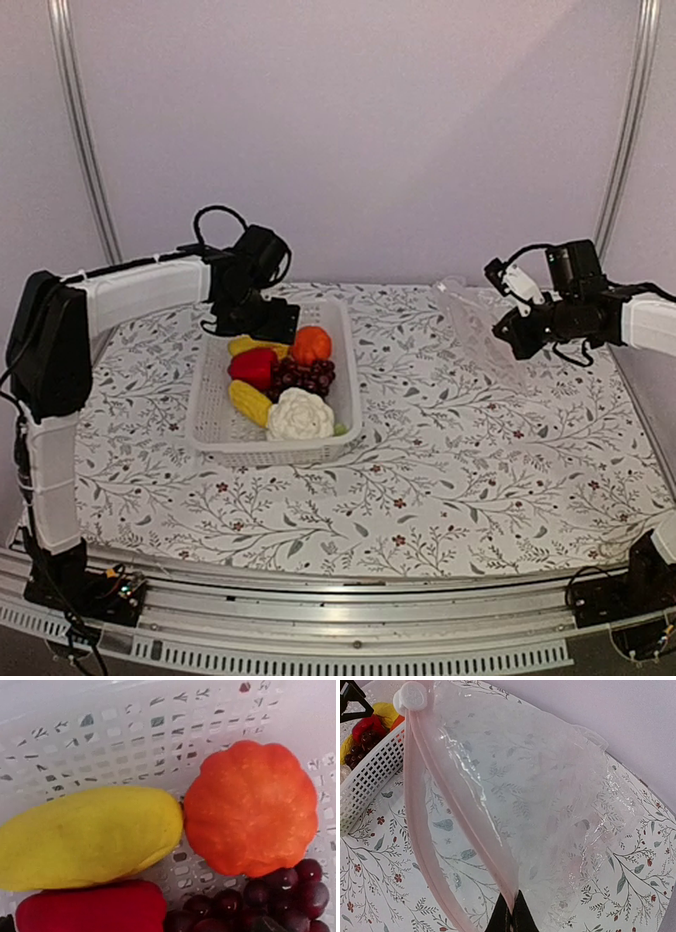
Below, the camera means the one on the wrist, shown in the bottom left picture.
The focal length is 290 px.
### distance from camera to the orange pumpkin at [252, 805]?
around 0.141 m

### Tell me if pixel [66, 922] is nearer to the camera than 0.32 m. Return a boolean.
true

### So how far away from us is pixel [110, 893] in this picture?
around 0.138 m

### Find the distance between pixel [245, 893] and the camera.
around 0.187 m

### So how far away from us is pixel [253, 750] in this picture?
around 0.144 m

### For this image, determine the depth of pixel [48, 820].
around 0.138 m

